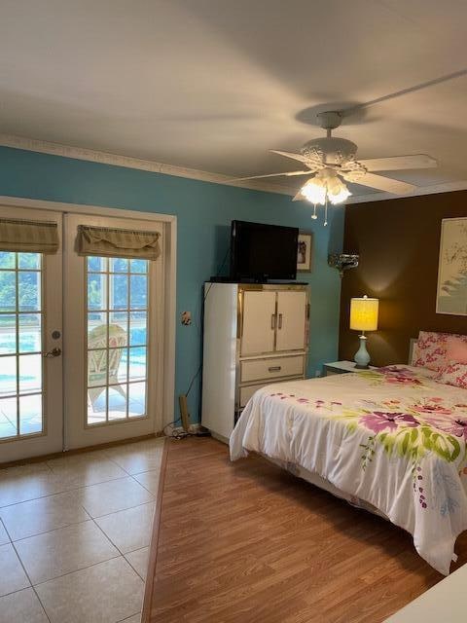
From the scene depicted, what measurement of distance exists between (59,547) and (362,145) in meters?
3.12

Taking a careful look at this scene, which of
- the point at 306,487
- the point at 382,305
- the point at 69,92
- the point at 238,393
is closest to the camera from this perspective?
the point at 69,92

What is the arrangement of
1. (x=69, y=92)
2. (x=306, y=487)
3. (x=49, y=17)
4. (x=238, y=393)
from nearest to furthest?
(x=49, y=17) → (x=69, y=92) → (x=306, y=487) → (x=238, y=393)

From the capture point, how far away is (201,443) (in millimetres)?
4195

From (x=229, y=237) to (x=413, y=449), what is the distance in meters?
2.68

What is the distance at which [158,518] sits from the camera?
9.40ft

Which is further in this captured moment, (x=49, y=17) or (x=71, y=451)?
(x=71, y=451)

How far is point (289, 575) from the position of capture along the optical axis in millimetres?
2354

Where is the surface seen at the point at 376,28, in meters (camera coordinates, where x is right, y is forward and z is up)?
(0.53, 1.75, 1.06)

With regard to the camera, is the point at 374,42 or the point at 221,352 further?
the point at 221,352

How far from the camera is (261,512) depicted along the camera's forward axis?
2988 mm

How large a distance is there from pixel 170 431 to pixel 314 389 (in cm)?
153

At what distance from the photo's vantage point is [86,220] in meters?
3.77

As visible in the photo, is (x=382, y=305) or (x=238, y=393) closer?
(x=238, y=393)

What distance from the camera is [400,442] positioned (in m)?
2.57

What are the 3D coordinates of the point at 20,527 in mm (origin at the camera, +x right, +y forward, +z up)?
(-1242, 2730, -1259)

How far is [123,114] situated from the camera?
9.11 feet

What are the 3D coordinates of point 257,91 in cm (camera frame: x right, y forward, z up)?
(12, 237, 111)

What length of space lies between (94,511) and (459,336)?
333cm

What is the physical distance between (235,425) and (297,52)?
267cm

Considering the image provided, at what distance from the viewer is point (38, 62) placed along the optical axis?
2113 mm

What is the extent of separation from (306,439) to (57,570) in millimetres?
1599

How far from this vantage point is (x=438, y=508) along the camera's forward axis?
2.34 meters
